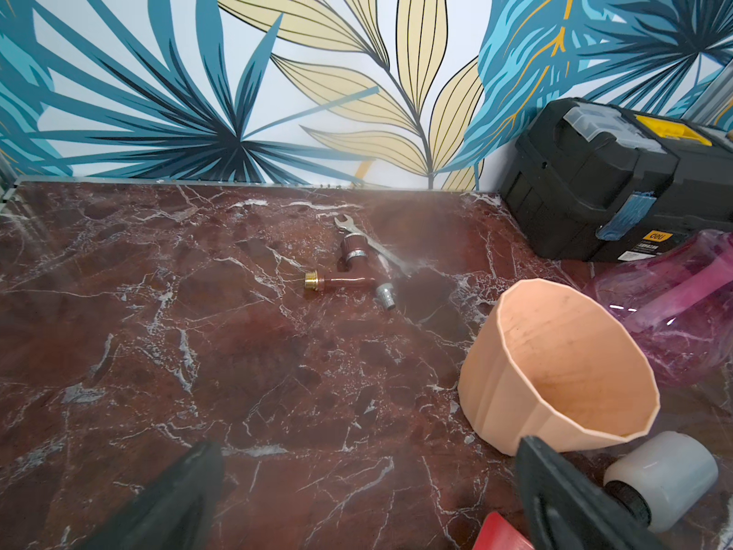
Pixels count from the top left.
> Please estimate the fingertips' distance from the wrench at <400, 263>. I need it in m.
That's about 0.367 m.
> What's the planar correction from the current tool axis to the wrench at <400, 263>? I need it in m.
Move the gripper 0.049 m right and 0.102 m down.
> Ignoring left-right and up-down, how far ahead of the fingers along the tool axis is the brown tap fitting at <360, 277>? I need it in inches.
Still 11.4 in.
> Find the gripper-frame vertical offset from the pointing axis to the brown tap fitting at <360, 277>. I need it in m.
The gripper should go 0.093 m down.
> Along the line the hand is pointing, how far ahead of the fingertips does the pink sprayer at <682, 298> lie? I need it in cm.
Looks like 23.0 cm.
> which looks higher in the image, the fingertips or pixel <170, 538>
The fingertips are higher in the image.
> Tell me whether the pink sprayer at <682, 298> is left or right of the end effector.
Going by the photo, right.
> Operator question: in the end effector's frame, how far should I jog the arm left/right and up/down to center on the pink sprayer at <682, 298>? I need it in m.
It's 0.348 m right and 0.086 m down.
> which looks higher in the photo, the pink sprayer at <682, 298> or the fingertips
In the photo, the pink sprayer at <682, 298> appears higher than the fingertips.
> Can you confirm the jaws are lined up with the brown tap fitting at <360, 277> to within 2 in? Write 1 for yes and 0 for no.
0
